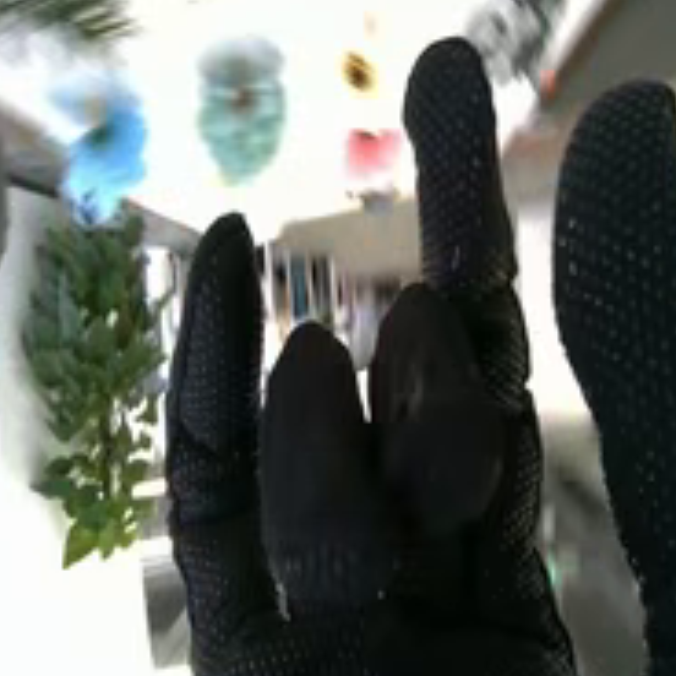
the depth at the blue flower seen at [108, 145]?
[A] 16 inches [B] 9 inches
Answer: [B] 9 inches
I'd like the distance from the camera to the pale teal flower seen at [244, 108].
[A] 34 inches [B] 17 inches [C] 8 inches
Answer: [C] 8 inches
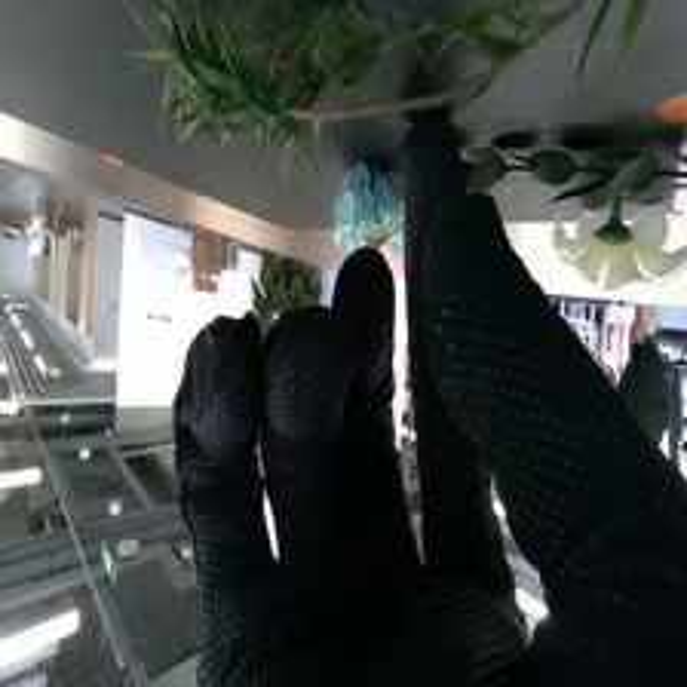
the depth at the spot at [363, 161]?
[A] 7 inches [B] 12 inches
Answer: [A] 7 inches
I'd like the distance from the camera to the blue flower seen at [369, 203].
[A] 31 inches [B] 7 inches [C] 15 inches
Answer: [B] 7 inches
